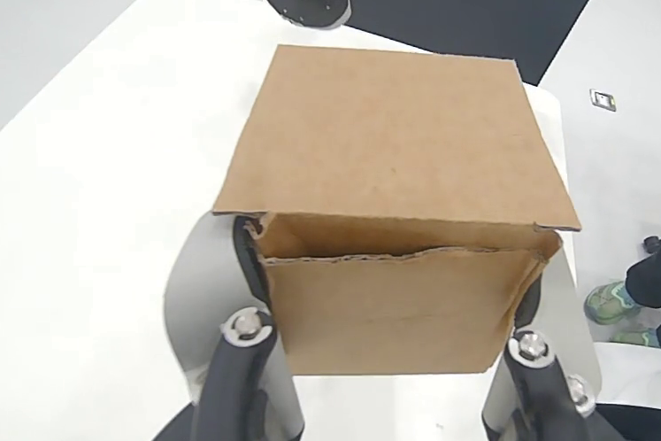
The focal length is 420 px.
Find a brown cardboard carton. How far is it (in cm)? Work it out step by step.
Pixel: (402, 187)
Edge pixels: (215, 206), (577, 222)
Apparent size = √((577 - 215)² + (222 - 206)²) = 362 px
Real size ≈ 8.3 cm
Distance = focal length × real size / apparent size = 420 × 8.3 / 362 = 9.6 cm
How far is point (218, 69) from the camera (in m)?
0.497
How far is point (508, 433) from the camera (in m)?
0.084
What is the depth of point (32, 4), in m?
1.425
